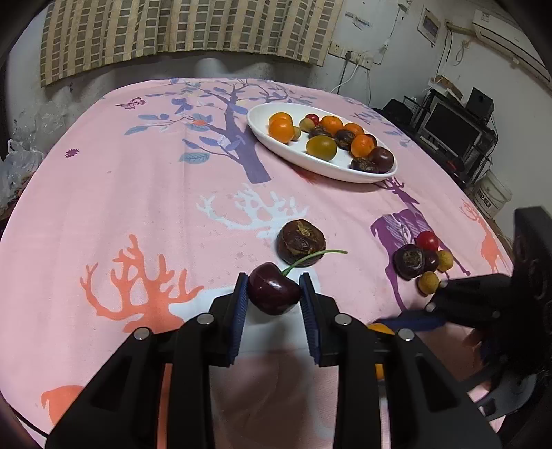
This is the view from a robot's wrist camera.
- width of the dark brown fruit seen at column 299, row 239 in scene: 0.041 meters
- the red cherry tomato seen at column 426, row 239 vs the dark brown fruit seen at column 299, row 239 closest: the dark brown fruit
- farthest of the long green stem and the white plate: the white plate
